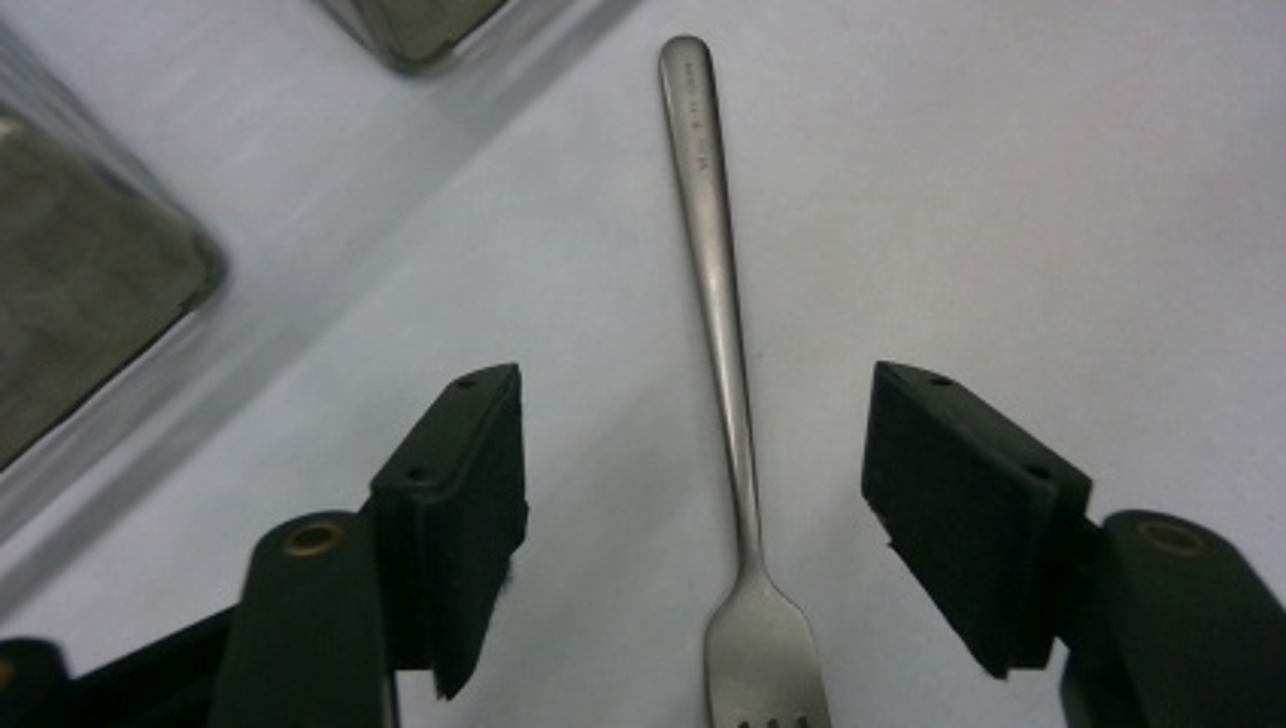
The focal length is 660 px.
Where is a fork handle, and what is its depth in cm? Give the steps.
Position in the image: (683, 53)
Endpoints: (681, 37), (761, 556)
Apparent size = sqrt((761 - 681)**2 + (556 - 37)**2) = 525 px
True size ~ 12.6 cm
Depth = focal length * true size / apparent size = 660 * 12.6 / 525 = 15.8 cm
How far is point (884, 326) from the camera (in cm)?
15.1
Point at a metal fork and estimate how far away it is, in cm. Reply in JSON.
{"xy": [765, 690], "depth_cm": 13.3}
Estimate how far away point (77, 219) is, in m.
0.110
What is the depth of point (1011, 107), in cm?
16.4
